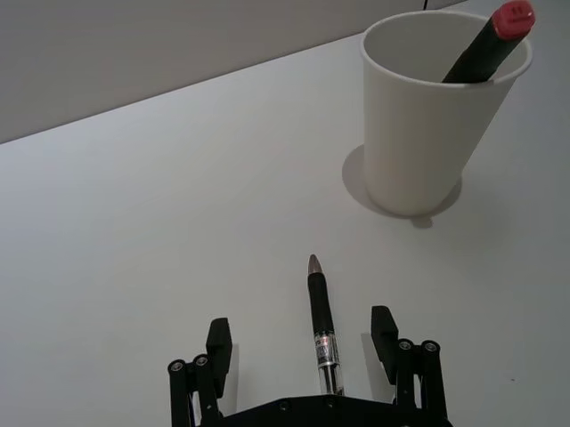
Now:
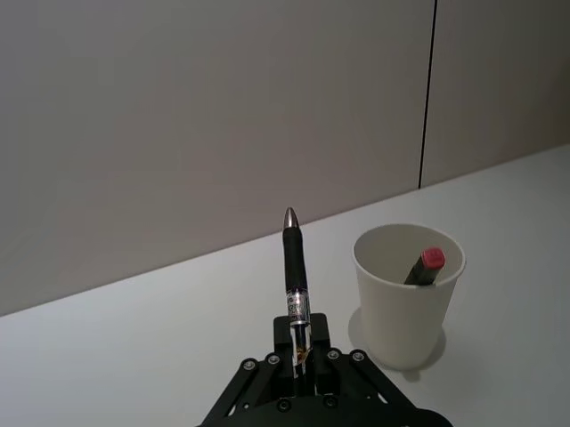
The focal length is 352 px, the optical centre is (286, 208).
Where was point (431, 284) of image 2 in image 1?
[486, 81]
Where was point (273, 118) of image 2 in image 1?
out of view
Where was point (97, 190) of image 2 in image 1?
out of view
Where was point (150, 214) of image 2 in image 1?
[62, 33]
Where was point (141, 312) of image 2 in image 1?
[70, 166]
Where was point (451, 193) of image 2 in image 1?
hidden
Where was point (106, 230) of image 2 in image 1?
out of view
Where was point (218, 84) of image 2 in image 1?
out of view
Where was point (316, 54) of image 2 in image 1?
out of view
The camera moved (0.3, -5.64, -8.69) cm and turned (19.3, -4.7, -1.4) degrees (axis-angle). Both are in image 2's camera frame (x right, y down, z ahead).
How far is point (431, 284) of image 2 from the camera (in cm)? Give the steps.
In image 1: (486, 81)
Lens distortion: small
Corrected for the turn = (486, 81) rotated by (-19.3, 4.7, 1.4) degrees = (514, 207)
Disparity in x = 514 - 431 = 83 px
Pixels from centre = 514 - 286 = 228 px
Depth = (focal length * move right - pixels from centre * move ahead) / disparity = (352 * 0.3 - 228 * (-8.69)) / 83 = (105.6 - (-1981.32)) / 83 = 2086.92 / 83 = 25.1 cm
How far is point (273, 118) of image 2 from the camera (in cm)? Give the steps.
In image 1: out of view, so can't triangulate
Estimated depth ~ 45.7 cm
